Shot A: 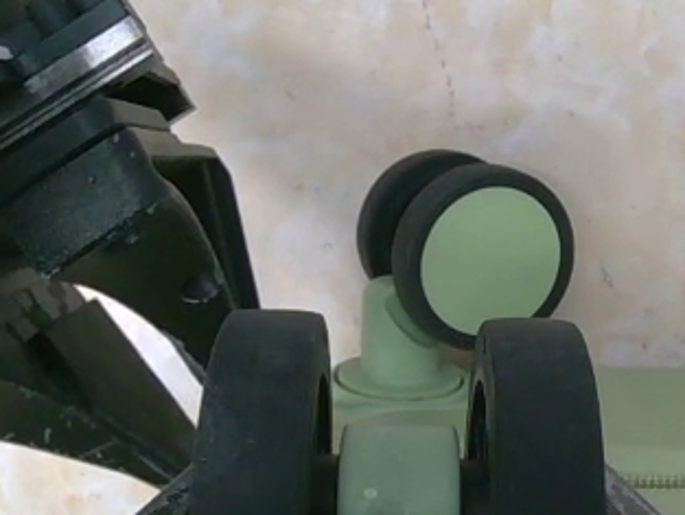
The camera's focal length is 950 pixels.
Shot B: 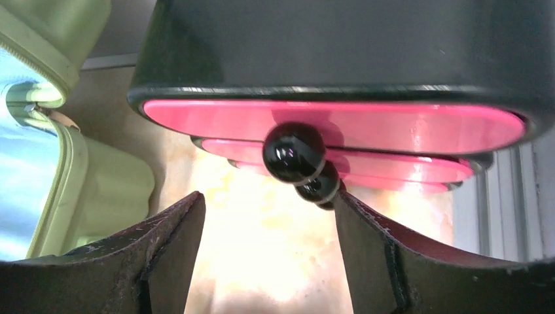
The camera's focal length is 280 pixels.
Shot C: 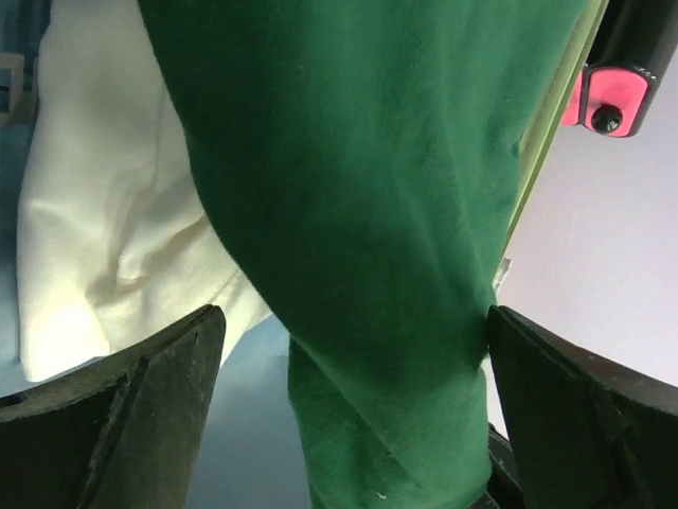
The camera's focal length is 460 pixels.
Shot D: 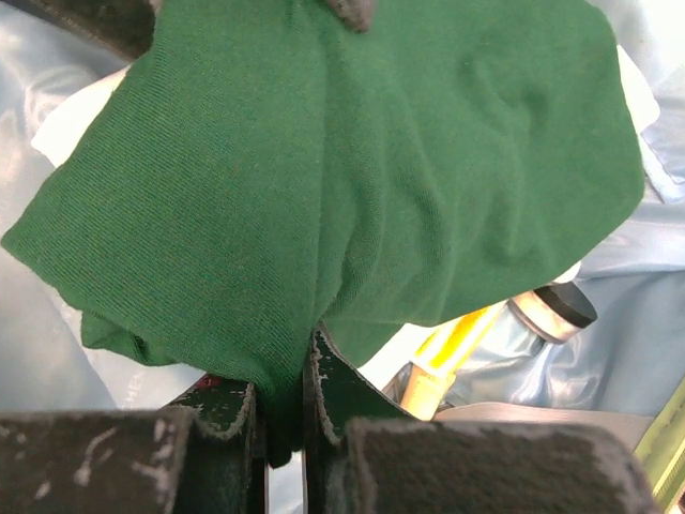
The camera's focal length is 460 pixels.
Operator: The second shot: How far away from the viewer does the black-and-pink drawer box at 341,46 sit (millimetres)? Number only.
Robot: 107
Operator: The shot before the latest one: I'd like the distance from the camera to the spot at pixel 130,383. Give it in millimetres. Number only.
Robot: 89
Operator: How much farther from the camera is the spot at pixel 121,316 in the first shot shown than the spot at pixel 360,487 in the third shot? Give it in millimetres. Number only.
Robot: 170
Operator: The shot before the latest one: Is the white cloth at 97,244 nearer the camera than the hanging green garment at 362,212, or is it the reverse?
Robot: hanging green garment
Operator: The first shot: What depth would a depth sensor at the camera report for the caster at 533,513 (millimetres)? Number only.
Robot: 102
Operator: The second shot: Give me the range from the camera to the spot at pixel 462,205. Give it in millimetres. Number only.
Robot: 246
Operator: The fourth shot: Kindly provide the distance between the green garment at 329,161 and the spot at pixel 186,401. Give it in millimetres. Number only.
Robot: 72
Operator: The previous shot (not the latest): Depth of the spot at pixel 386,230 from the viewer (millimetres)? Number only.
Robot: 117
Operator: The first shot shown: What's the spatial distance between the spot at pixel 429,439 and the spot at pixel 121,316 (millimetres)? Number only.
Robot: 235
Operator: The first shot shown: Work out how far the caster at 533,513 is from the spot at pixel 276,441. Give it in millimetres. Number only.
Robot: 30
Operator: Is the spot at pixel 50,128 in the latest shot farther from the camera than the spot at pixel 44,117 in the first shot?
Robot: Yes
